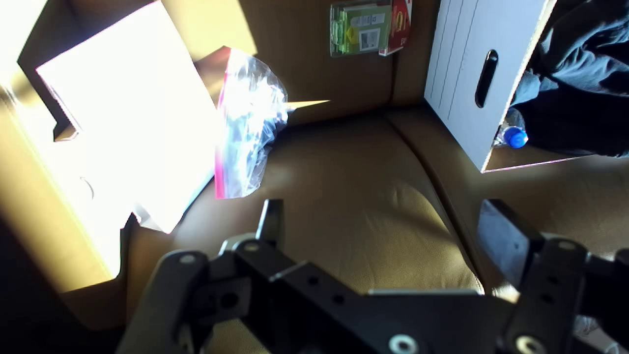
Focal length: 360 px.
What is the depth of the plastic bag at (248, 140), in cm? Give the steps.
Real size ≈ 25.6 cm
Endpoints: (235, 197), (266, 64)
Apparent size = sqrt((266 - 235)^2 + (197 - 64)^2) = 137 px
Distance = focal length * real size / apparent size = 360 * 25.6 / 137 = 67.3 cm
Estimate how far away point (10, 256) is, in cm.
54.3
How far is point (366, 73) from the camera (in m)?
0.763
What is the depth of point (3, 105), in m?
0.404
